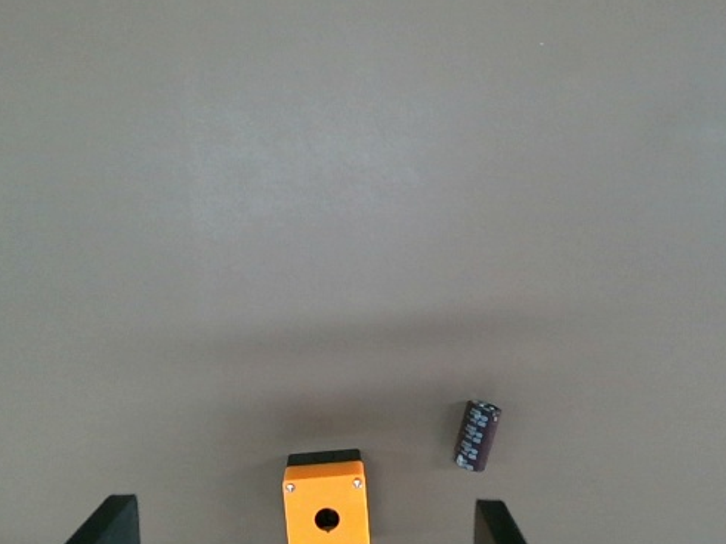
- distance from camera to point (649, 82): 0.543 m
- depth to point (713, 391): 0.570 m
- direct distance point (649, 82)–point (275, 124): 0.348 m
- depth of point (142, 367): 0.532 m
